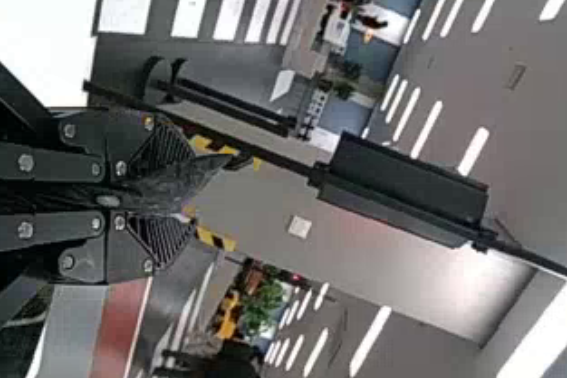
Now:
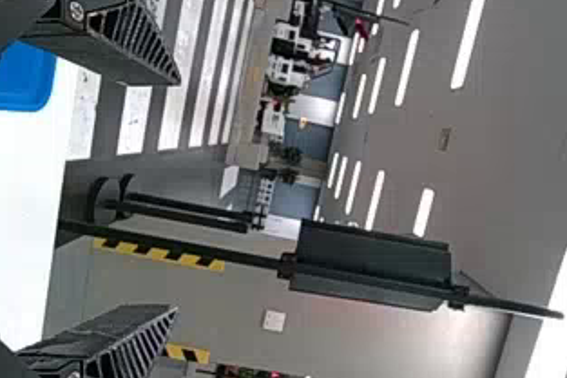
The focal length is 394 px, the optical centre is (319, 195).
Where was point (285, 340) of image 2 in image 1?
[308, 248]
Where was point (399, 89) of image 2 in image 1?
[480, 13]
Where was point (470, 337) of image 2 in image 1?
[487, 281]
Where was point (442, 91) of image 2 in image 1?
[528, 22]
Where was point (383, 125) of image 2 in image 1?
[453, 52]
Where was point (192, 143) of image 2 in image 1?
[250, 38]
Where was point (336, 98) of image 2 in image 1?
[409, 14]
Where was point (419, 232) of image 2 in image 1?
[463, 170]
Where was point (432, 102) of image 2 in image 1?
[513, 32]
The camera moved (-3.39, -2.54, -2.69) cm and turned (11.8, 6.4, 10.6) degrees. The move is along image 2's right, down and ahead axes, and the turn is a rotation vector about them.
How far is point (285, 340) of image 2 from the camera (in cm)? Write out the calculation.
Same point in image 1: (308, 248)
Lens distortion: small
With the camera's turn undone = (308, 248) rotated by (-11.8, -6.4, -10.6) degrees = (280, 340)
Parallax in x = 280 − 285 = -5 px, too small to triangulate
Estimated depth ≈ 242.4 cm
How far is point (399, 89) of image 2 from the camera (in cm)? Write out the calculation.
Same point in image 1: (480, 13)
Lens distortion: small
With the camera's turn undone = (480, 13) rotated by (-11.8, -6.4, -10.6) degrees = (396, 89)
Parallax in x = 396 − 399 = -3 px, too small to triangulate
Estimated depth ≈ 658.5 cm
